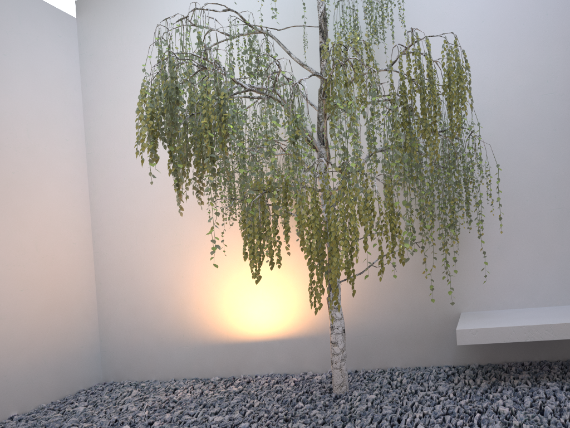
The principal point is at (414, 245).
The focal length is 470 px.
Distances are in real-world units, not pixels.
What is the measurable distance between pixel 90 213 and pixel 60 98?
98 centimetres

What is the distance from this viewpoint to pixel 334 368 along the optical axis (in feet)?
10.6

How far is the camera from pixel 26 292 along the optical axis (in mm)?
3523

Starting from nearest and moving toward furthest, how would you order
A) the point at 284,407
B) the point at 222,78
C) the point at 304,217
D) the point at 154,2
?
the point at 304,217, the point at 222,78, the point at 284,407, the point at 154,2

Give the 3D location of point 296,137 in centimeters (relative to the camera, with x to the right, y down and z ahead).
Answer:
(-64, -56, 246)

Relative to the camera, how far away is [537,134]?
11.7ft

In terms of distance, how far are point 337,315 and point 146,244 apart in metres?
2.05

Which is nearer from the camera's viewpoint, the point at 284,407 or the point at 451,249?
the point at 284,407

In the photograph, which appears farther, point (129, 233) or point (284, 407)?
point (129, 233)

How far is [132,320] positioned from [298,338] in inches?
60.2

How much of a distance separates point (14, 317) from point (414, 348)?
9.71ft

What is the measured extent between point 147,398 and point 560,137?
368 centimetres

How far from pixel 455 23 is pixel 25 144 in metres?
3.42

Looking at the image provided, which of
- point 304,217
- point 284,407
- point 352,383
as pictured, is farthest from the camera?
point 352,383

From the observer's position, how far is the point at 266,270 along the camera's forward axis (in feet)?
12.8

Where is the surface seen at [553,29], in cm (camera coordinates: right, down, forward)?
(101, -163, 355)

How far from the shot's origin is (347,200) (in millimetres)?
2176

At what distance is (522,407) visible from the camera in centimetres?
270

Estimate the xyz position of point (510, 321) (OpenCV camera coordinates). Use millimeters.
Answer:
(633, 505, 3105)

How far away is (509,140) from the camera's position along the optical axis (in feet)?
11.8

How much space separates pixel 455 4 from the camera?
12.0 ft

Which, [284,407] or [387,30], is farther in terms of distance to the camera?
[387,30]

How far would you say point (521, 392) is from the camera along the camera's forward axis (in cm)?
293
